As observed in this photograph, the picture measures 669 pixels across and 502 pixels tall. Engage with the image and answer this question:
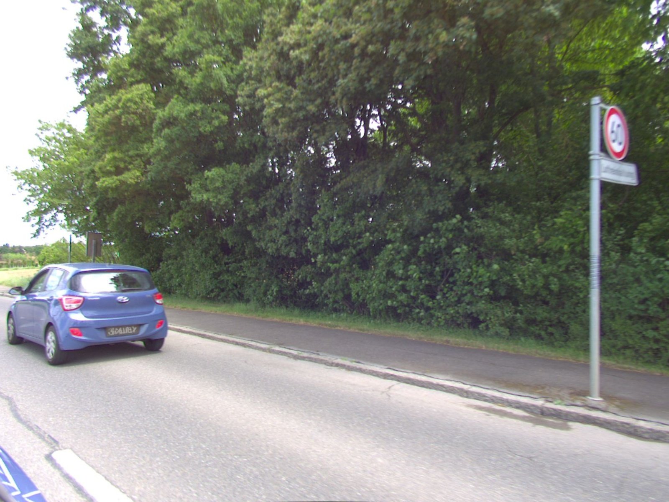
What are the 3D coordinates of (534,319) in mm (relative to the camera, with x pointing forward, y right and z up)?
(8073, 3828, -1276)

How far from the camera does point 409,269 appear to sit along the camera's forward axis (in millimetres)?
9336

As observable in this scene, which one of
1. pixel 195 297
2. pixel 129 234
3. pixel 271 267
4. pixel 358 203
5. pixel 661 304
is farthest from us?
pixel 129 234

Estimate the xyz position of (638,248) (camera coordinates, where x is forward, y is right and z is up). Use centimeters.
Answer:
(779, 560, 5)

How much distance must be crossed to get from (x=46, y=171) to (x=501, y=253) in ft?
83.2

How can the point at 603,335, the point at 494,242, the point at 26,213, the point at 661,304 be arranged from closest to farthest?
the point at 661,304 < the point at 603,335 < the point at 494,242 < the point at 26,213

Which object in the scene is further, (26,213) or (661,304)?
(26,213)

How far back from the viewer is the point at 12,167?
2138 cm

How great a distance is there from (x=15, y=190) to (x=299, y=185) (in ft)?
60.8

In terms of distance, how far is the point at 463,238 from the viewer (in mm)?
8798

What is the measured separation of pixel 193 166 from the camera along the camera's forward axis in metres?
12.7

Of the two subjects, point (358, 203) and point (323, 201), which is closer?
point (358, 203)

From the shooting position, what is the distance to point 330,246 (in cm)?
1117

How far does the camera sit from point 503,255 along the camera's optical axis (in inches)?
331

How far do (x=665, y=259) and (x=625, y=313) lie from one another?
3.27 ft

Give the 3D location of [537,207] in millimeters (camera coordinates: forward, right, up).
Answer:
(8378, 4053, 848)

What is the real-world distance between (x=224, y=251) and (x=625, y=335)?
13454 millimetres

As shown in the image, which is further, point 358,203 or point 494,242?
point 358,203

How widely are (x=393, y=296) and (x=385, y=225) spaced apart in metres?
1.66

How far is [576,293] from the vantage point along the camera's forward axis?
25.6ft

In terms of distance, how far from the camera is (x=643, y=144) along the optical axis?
857cm

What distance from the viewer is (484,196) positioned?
9.77 meters

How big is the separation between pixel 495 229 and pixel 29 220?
69.9ft
